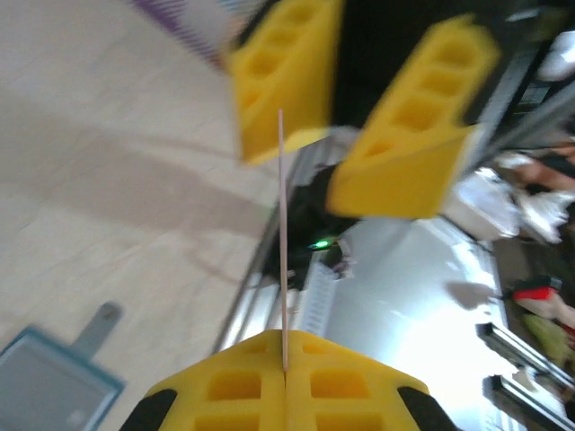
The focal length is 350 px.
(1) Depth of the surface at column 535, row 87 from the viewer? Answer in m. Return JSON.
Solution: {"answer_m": 0.128}
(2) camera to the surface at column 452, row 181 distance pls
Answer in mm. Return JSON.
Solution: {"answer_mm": 98}
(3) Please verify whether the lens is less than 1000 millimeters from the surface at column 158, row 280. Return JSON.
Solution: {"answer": true}
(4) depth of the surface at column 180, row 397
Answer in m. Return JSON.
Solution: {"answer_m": 0.060}
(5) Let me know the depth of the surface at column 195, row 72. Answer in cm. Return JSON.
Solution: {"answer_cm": 64.5}
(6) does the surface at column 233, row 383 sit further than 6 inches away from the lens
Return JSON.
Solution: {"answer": false}
